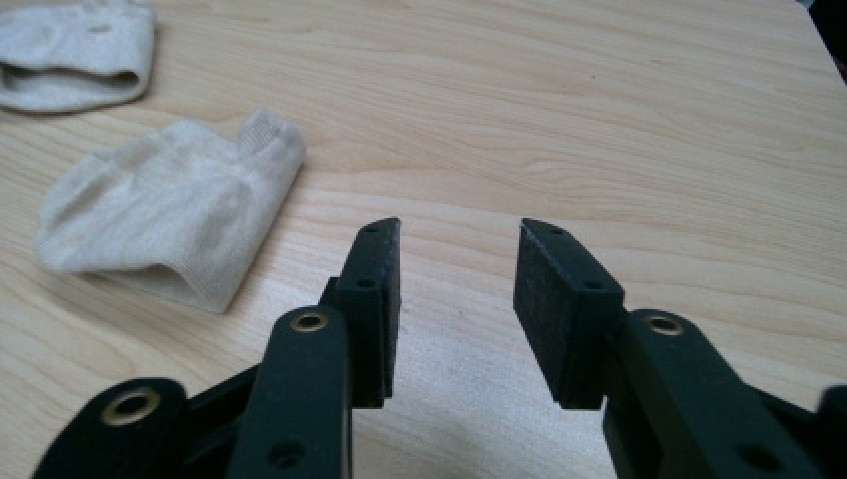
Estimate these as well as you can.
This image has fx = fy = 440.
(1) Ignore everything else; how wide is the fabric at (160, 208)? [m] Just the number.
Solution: 0.086
